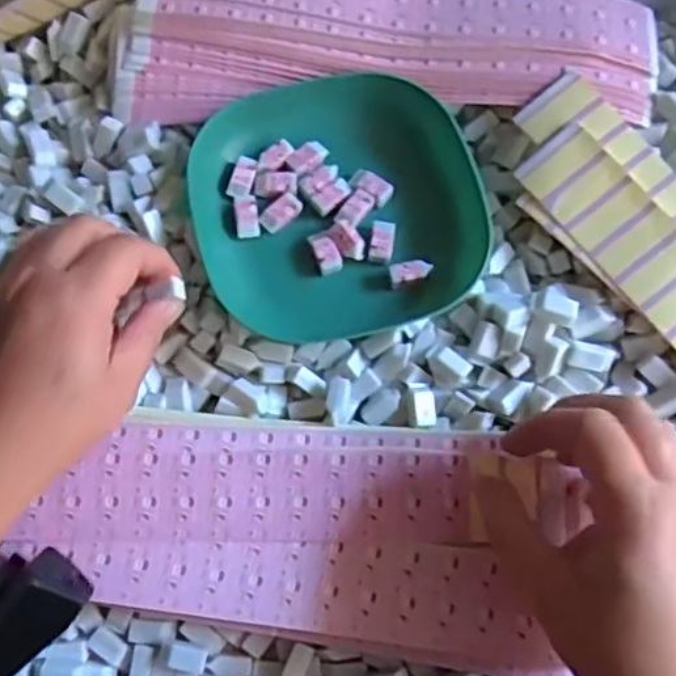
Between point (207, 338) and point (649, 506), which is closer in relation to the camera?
point (649, 506)

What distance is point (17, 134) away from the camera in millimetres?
399

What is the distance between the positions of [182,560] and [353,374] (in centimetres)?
11.7

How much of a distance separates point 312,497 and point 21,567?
125 mm

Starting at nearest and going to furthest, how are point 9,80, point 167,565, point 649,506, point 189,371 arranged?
point 649,506, point 167,565, point 189,371, point 9,80

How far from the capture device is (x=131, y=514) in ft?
1.092

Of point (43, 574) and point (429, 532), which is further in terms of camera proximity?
point (429, 532)

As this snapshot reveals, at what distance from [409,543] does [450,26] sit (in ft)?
0.846

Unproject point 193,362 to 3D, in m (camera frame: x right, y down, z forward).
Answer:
(-0.071, 0.012, 0.365)

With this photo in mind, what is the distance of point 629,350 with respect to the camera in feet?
1.195

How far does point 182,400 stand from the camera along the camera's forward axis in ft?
1.177

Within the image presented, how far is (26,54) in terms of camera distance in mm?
410

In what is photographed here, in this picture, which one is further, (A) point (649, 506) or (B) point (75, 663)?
(B) point (75, 663)

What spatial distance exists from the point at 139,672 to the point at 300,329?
177mm

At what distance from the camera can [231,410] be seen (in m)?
0.358

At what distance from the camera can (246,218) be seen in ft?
1.229

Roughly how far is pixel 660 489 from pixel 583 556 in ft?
0.121

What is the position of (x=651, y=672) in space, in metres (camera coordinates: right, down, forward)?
(0.105, 0.113, 0.255)

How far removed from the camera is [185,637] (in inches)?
13.65

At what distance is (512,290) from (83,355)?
208mm

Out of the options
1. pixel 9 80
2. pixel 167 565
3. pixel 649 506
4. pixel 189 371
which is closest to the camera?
pixel 649 506

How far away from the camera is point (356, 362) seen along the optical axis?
368mm

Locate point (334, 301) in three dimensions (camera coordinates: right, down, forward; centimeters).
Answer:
(-0.2, -1.8, 37.5)
